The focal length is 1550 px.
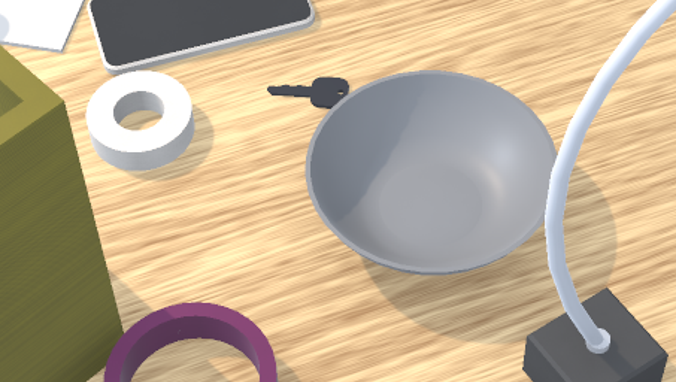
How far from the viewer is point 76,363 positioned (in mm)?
856

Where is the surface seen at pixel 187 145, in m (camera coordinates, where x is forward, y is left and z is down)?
(0.971, 0.094, -0.028)

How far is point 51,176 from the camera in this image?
2.419 feet

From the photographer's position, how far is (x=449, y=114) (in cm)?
95.6

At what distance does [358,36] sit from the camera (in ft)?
3.359

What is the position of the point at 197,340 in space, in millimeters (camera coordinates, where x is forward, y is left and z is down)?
(889, 80, 85)

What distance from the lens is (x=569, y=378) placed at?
0.822 meters

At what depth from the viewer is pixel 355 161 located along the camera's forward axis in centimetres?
94.5

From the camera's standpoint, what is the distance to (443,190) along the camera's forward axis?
37.09 inches

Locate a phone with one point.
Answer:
(199, 14)

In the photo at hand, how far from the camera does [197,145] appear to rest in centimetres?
97.3
